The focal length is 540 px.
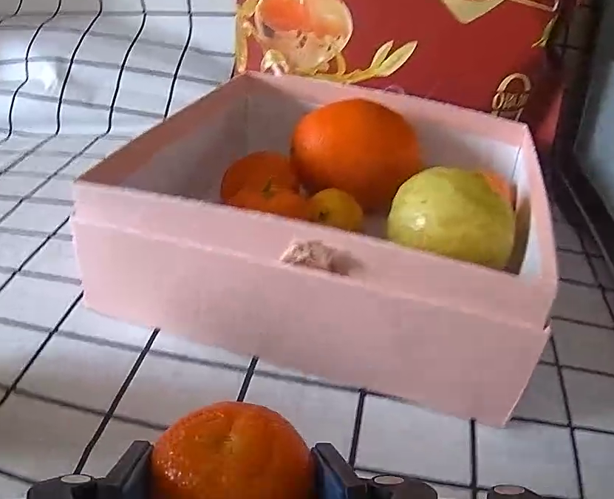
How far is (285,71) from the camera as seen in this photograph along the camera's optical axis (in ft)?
1.277

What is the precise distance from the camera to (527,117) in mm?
345

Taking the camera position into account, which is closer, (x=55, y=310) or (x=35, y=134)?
(x=55, y=310)

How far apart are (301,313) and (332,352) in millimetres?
21

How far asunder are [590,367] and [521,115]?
0.576 feet

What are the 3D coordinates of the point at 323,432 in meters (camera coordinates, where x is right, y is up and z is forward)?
(0.007, -0.068, 0.200)

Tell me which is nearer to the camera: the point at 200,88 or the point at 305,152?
the point at 305,152

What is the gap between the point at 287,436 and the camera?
120 millimetres

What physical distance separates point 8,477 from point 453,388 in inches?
6.74

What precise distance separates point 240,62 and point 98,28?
0.503 ft

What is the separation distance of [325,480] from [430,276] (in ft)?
0.314

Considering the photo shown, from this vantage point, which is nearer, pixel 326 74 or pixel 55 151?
pixel 326 74

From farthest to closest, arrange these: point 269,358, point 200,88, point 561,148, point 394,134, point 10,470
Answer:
point 200,88, point 561,148, point 394,134, point 269,358, point 10,470

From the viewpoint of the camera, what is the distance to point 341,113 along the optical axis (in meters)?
0.318

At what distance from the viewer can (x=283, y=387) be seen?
218 mm

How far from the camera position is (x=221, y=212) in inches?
7.88

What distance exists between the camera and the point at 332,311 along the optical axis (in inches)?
8.02

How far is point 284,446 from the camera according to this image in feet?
0.382

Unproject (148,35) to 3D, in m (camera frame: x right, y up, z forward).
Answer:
(-0.140, 0.204, 0.473)

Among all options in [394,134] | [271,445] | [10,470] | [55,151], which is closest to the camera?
[271,445]

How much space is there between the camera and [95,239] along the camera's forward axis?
221 millimetres

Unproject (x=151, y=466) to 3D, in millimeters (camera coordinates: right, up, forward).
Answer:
(-34, -48, 112)

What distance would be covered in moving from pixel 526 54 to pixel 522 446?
0.240m
